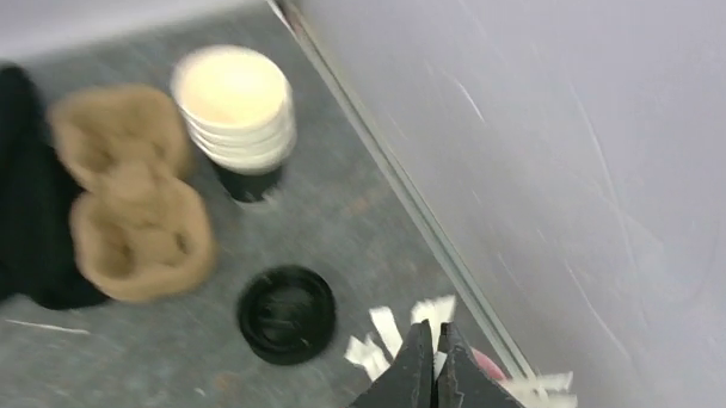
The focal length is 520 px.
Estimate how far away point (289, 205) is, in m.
0.58
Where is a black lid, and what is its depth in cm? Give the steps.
Pixel: (287, 302)
Edge pixels: (286, 266), (286, 364)
Size in pixels = 364 − 266 = 98 px
Actual size ≈ 9.3 cm
Distance = focal length × actual size ÷ size in pixels = 520 × 9.3 ÷ 98 = 49.3 cm
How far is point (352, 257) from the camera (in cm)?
57.8
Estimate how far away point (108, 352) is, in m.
0.49
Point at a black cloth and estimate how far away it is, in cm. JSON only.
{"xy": [10, 190], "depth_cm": 46.1}
